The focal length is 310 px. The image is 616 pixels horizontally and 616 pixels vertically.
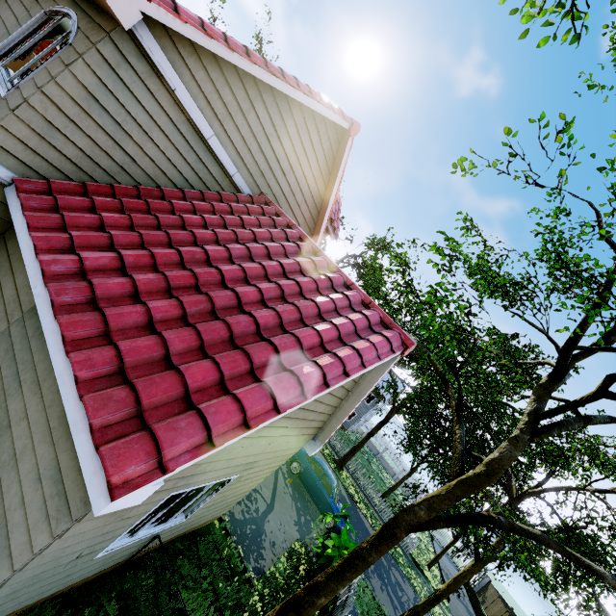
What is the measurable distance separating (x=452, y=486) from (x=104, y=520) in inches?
240

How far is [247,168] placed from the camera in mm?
7215

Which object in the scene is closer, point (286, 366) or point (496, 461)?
point (286, 366)

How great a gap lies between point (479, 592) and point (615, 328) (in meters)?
45.9

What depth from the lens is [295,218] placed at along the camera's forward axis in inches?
369

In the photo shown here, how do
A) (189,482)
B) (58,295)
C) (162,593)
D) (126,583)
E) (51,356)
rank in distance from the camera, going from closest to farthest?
(51,356), (58,295), (189,482), (126,583), (162,593)

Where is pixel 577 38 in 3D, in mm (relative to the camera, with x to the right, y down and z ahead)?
(5136, -5118, 5859)

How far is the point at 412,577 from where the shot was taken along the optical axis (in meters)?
20.0

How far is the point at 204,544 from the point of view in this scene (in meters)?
7.51

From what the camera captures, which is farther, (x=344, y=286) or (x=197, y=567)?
(x=197, y=567)

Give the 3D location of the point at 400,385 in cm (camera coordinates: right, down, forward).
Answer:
(1202, 1002, 3984)

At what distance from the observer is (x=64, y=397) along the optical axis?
305cm

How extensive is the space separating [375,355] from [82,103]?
6025mm

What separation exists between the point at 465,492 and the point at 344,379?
4.14m

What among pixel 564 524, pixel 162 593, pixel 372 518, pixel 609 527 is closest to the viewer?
pixel 162 593

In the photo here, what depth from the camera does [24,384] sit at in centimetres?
391

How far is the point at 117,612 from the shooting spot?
4.98m

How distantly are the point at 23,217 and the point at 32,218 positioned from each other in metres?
0.33

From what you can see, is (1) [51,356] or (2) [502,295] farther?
(2) [502,295]

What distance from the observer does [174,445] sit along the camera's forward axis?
2.88 metres

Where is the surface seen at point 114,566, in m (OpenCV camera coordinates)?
(-3.34, 4.44, 5.30)

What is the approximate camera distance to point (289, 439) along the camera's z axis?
6.64 meters

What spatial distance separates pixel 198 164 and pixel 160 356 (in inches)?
183
